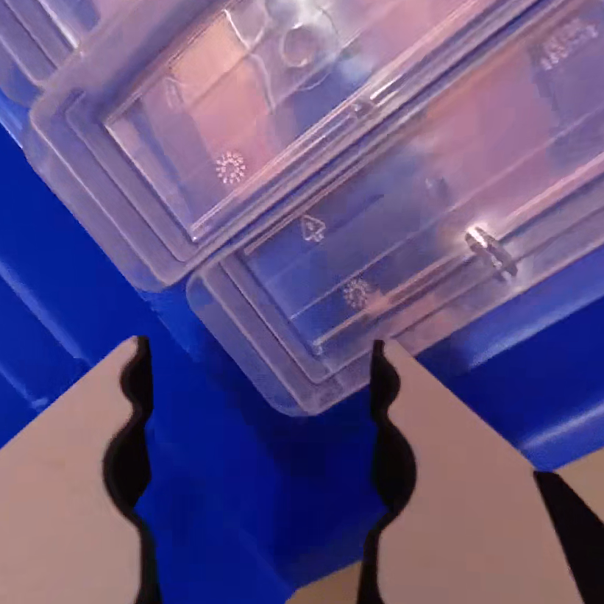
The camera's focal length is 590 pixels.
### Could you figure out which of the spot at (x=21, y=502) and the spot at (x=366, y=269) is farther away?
the spot at (x=366, y=269)

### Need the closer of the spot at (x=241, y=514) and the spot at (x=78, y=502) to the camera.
the spot at (x=78, y=502)

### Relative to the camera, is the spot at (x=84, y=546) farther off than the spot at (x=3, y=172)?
no

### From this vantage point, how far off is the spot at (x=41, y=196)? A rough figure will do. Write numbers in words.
nineteen centimetres

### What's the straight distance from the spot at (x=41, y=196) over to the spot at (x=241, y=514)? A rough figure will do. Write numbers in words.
twelve centimetres

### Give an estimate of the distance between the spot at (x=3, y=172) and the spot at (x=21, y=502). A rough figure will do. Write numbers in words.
thirteen centimetres

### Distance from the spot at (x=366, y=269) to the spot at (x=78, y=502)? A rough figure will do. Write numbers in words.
fourteen centimetres

